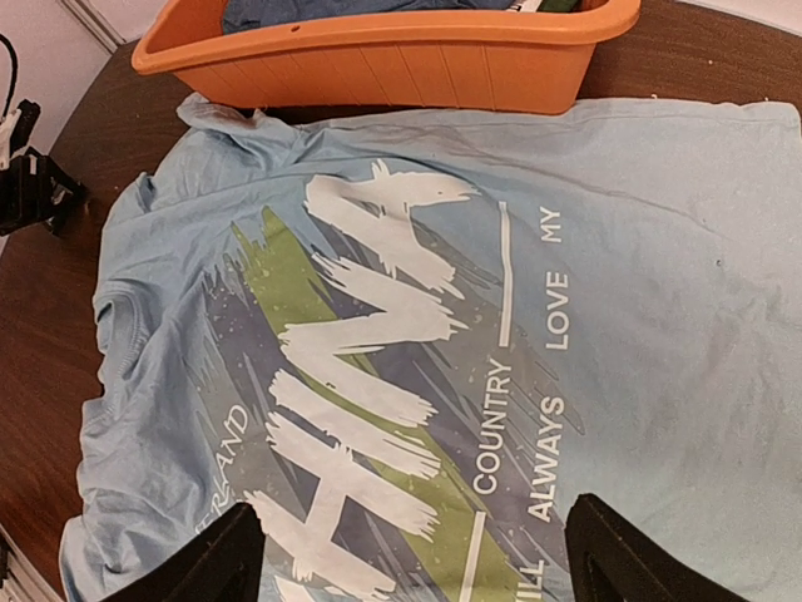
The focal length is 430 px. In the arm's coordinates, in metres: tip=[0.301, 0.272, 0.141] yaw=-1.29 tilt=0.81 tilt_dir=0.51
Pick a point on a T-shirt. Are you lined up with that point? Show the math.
T-shirt: pixel (399, 331)
Spot straight below the gripper: (472, 485)
Gap right in the picture ≈ -0.038 m
Gap up in the picture ≈ 0.088 m
Picture right, in the arm's axes = (cos(yaw), sin(yaw)) = (cos(-1.29), sin(-1.29)) = (0.277, -0.961)
Picture up, in the arm's axes = (-sin(yaw), cos(yaw)) = (0.961, 0.277)
Move = gap right * picture right + gap up * picture up = -0.038 * (0.277, -0.961) + 0.088 * (0.961, 0.277) = (0.074, 0.061) m
New position = tip + move = (0.301, 0.272) + (0.074, 0.061) = (0.375, 0.333) m
Length of the move = sqrt(0.074^2 + 0.061^2) = 0.096 m
Lined up (within 0.02 m)? 0.096 >= 0.02, so no
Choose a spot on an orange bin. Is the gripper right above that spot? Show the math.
Orange bin: pixel (464, 59)
Spot straight below the gripper: (472, 485)
Gap right in the picture ≈ 0.021 m
Gap up in the picture ≈ 0.229 m
Picture right, in the arm's axes = (cos(yaw), sin(yaw)) = (cos(-1.29), sin(-1.29)) = (0.277, -0.961)
Picture up, in the arm's axes = (-sin(yaw), cos(yaw)) = (0.961, 0.277)
Move = gap right * picture right + gap up * picture up = 0.021 * (0.277, -0.961) + 0.229 * (0.961, 0.277) = (0.226, 0.043) m
New position = tip + move = (0.301, 0.272) + (0.226, 0.043) = (0.527, 0.315) m
Length of the move = sqrt(0.226^2 + 0.043^2) = 0.230 m
Lined up (within 0.02 m)? 0.230 >= 0.02, so no
